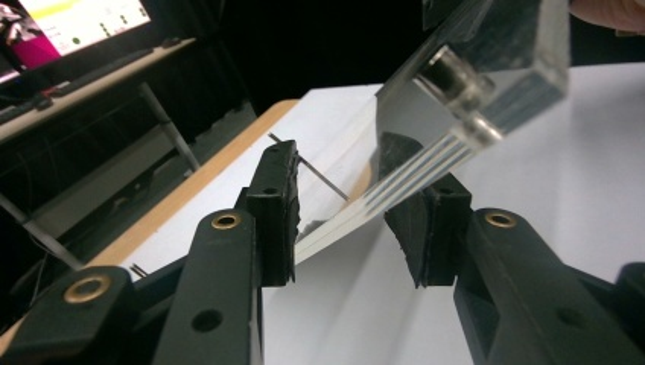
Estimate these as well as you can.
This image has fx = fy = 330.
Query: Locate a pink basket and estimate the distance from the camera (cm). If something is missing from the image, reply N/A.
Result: N/A
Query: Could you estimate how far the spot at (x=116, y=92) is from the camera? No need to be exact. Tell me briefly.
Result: Along the camera's viewing axis, the spot at (x=116, y=92) is 116 cm out.
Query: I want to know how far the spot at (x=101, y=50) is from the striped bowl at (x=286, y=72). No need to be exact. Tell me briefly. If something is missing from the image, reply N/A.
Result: N/A
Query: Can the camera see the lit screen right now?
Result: yep
